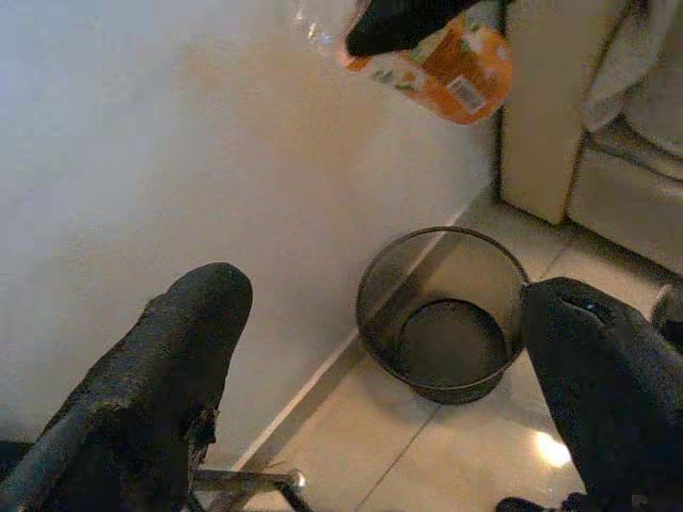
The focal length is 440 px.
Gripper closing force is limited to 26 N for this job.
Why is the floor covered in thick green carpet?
The floor isn't carpeted; it has pale, shiny tiles.

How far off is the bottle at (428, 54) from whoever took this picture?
About 24.4 centimetres.

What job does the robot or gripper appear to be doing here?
It seems to be putting a plastic bottle into a wastebasket.

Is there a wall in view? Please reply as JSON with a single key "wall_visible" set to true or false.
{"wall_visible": true}

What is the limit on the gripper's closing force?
26 N

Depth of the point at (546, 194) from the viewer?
Approximately 85.5 centimetres.

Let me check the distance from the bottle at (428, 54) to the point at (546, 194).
Looks like 70.5 centimetres.

